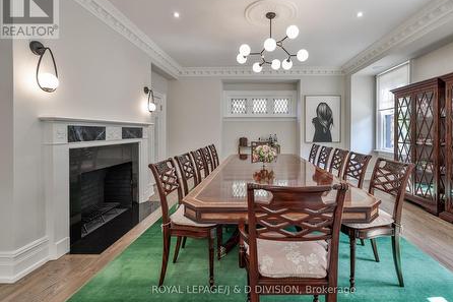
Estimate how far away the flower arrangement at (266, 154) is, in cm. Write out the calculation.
Endpoints: (251, 154), (277, 154)
Real size ≈ 27.7 cm
Apparent size = 277 − 251 = 26 px
Focal length ≈ 240 px
Distance from the camera = focal length × real size / apparent size = 240 × 27.7 / 26 = 255.7 cm
